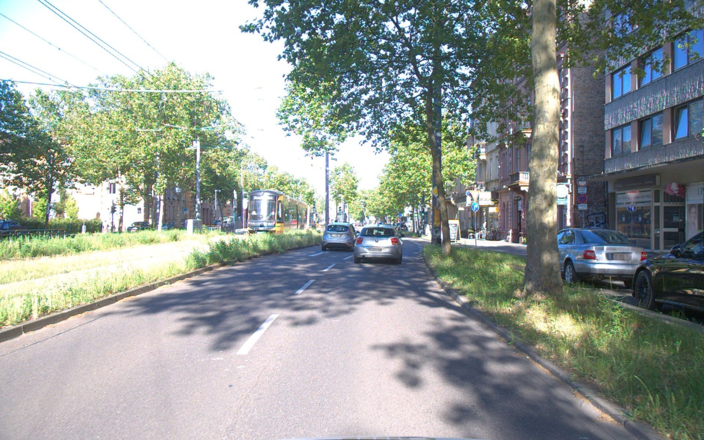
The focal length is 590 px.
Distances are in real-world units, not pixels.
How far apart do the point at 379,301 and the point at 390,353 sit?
4777mm

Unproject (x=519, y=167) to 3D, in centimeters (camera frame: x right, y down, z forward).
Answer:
(1337, -388, 4904)

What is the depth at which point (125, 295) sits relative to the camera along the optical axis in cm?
1104

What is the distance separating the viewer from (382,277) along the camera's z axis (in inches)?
652

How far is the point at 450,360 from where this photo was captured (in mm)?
6695

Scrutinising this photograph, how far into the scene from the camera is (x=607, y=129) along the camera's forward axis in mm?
31135

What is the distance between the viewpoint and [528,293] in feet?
33.7

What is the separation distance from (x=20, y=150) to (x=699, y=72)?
41811 millimetres

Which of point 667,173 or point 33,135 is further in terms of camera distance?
point 33,135

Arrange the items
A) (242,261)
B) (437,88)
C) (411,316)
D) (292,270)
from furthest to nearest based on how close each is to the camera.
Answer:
1. (437,88)
2. (242,261)
3. (292,270)
4. (411,316)

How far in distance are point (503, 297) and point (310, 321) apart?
3.31m

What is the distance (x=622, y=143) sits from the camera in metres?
29.7

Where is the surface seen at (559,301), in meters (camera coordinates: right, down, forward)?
(3.24, 1.30, 9.51)

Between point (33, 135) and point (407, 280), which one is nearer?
point (407, 280)

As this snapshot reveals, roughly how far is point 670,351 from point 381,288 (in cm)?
861

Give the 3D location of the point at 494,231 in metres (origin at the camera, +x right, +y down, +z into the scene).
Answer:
(12.67, 1.36, 54.68)

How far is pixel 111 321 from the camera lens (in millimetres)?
9008

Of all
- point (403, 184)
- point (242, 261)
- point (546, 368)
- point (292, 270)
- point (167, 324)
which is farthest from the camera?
point (403, 184)

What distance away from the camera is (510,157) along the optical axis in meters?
50.3

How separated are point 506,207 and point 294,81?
34.8 m

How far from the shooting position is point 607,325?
8.04 m

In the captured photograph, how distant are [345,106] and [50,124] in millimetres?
32034

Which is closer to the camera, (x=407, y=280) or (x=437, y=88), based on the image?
(x=407, y=280)
